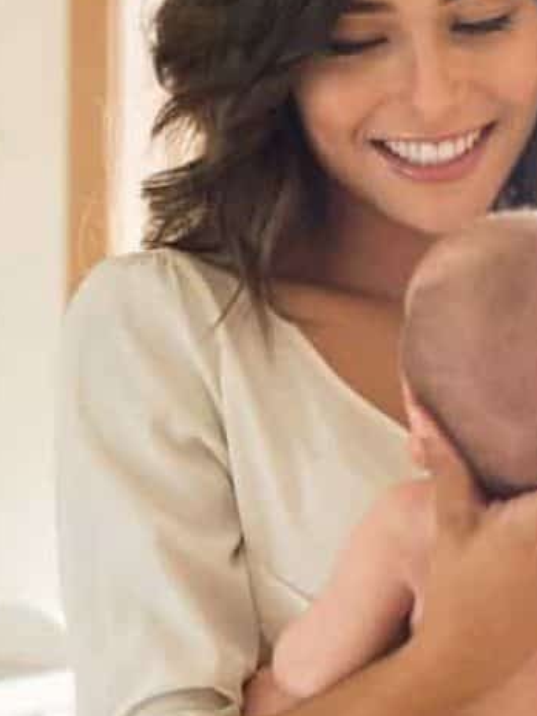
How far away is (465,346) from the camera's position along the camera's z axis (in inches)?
43.3

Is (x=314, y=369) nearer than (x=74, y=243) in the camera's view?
Yes

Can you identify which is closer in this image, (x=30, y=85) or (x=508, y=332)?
(x=508, y=332)

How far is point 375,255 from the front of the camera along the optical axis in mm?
1374

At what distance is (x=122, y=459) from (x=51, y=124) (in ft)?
7.62

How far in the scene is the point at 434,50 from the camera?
124 centimetres

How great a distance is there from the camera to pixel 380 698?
1.06 m

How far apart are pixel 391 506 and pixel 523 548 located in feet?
0.30

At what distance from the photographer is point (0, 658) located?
10.4 feet

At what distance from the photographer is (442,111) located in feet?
4.06

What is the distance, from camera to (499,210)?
1.39 m

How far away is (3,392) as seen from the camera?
139 inches

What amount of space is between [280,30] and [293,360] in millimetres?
195

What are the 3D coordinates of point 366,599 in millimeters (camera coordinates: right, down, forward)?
(52, 127, 1110)

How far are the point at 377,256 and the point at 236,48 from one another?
0.18 metres

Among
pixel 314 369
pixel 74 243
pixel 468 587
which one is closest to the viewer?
pixel 468 587

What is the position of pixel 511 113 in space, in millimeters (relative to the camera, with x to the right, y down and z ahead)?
(148, -149, 1289)

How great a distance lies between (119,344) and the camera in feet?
4.06

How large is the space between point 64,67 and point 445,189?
2.26m

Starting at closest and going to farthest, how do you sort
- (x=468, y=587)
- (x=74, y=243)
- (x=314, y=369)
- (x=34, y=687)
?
(x=468, y=587), (x=314, y=369), (x=34, y=687), (x=74, y=243)

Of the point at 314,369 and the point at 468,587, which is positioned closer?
the point at 468,587

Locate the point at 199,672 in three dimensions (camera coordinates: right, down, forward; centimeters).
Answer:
(-4, 17, 115)

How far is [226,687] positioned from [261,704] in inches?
1.1
